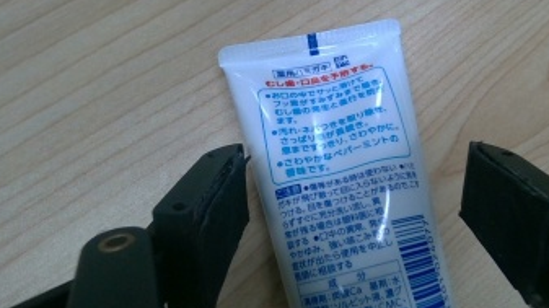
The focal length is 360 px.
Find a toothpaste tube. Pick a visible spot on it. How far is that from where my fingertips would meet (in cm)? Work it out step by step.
Where the fingertips would meet: pixel (349, 170), depth: about 11.4 cm
Toothpaste tube: pixel (341, 196), depth: about 10.7 cm
Ahead = object depth - fingertip depth = 10.7 - 11.4 = -0.7 cm
Right of the fingertips: about -0.3 cm
Down from the fingertips: about 0.7 cm
Total distance = sqrt(ahead^2 + right^2 + down^2) = sqrt((-0.7)^2 + (-0.3)^2 + 0.7^2) = 1.0 cm
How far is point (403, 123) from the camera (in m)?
0.12
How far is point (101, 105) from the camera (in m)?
0.12
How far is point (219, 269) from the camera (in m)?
0.07
